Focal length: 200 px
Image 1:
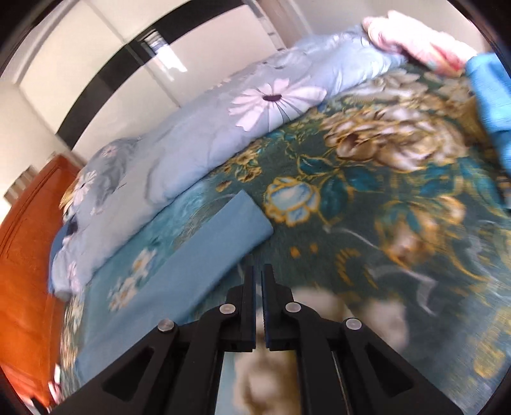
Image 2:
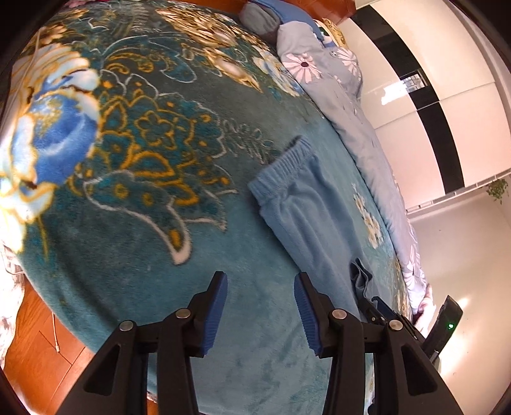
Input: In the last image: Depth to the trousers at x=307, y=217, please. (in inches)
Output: I'd say 8.1 inches.
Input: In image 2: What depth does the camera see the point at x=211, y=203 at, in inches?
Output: I'd estimate 6.1 inches.
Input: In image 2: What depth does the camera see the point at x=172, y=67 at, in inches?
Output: Depth: 6.5 inches.
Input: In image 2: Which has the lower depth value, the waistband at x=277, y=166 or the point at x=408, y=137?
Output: It looks like the waistband at x=277, y=166 is nearer.
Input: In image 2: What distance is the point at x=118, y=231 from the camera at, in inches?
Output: Roughly 3.8 inches from the viewpoint.
